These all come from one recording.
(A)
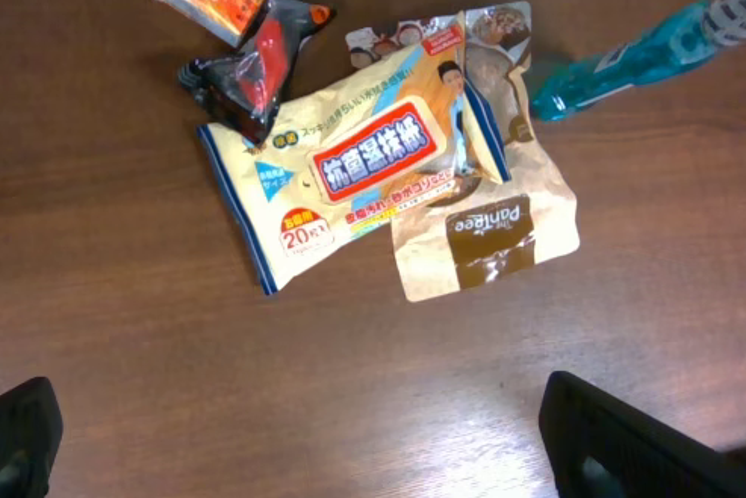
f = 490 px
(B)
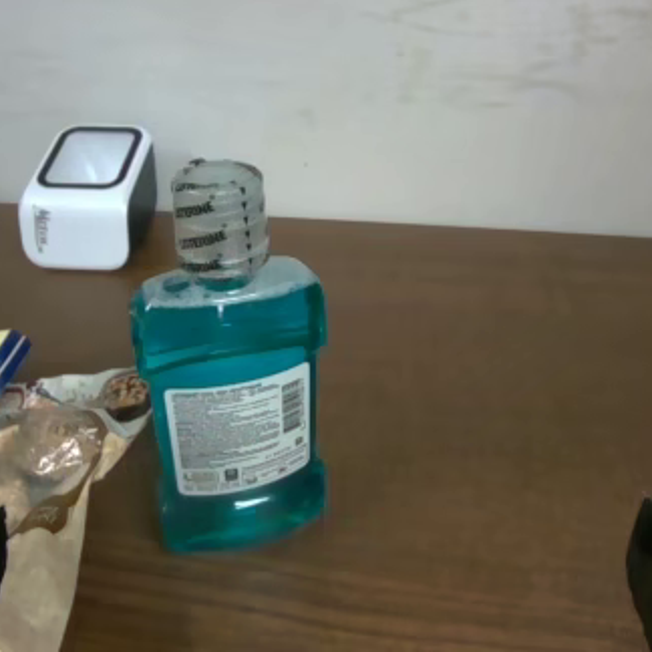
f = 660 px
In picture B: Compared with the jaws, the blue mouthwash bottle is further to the left in the image.
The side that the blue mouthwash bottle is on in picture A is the right.
